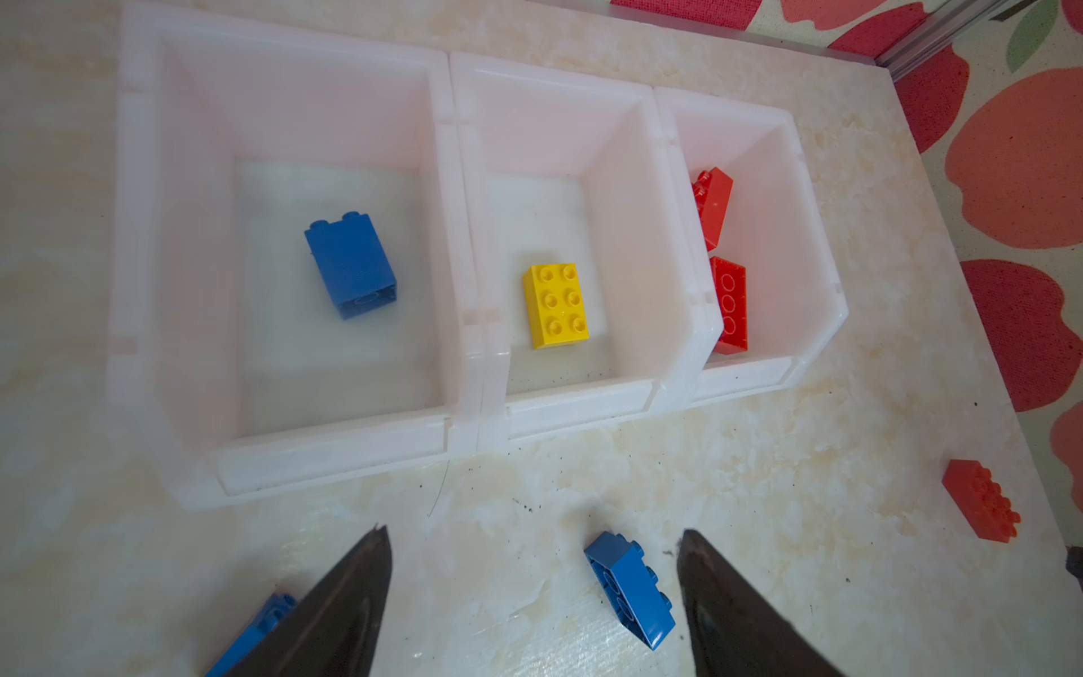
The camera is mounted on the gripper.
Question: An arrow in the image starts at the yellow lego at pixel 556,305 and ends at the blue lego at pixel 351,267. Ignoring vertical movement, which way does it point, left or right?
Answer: left

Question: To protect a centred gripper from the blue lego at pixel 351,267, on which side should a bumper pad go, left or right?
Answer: left

